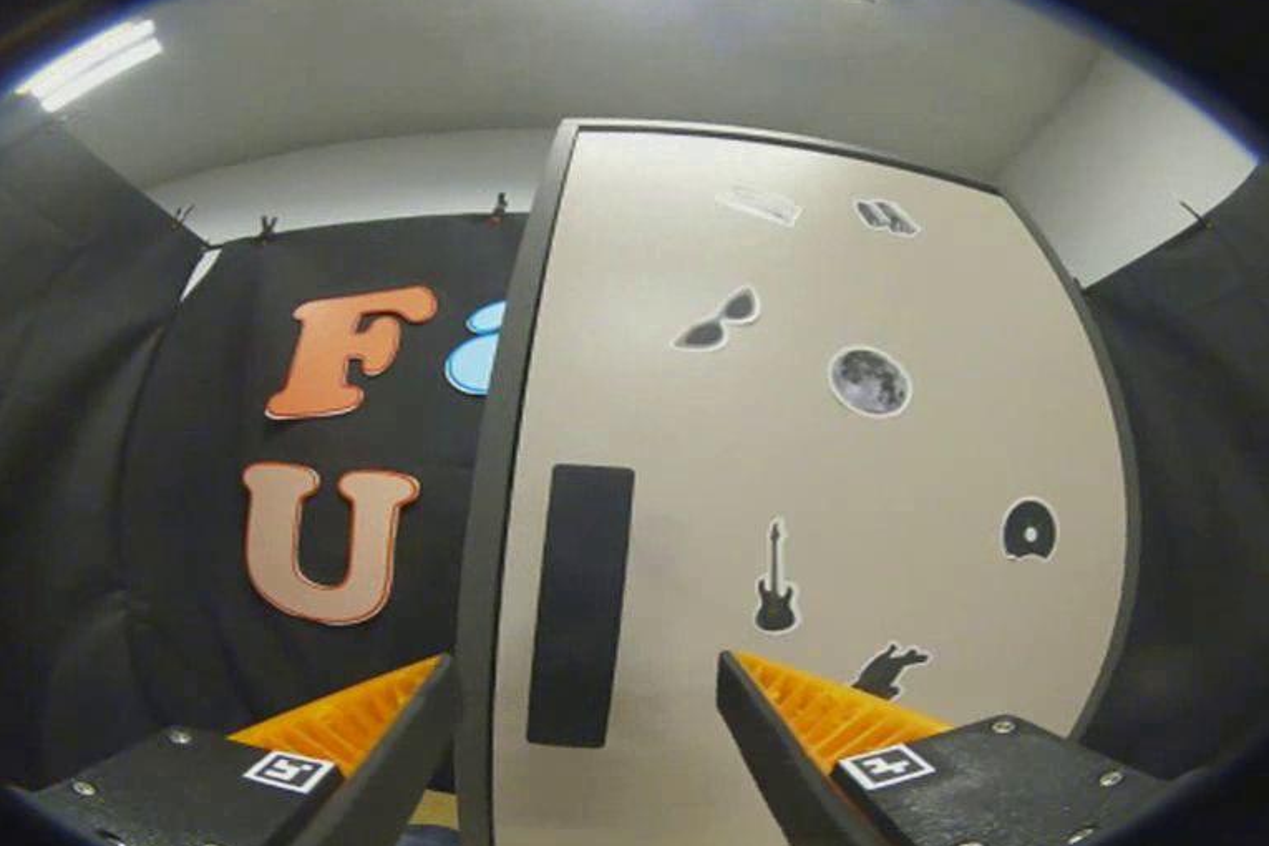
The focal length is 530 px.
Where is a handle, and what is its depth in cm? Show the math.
Location: (581, 602)
Edge pixels: (538, 601), (621, 610)
Span in pixels = sqrt((621 - 538)^2 + (610 - 601)^2) = 83 px
Actual span: about 3.8 cm
Distance from the camera = focal length * actual span / span in pixels = 530 * 3.8 / 83 = 24.3 cm
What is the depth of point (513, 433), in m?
0.256
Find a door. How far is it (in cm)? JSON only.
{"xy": [848, 546], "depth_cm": 23.0}
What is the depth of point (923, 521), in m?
0.231
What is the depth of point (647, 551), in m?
0.236
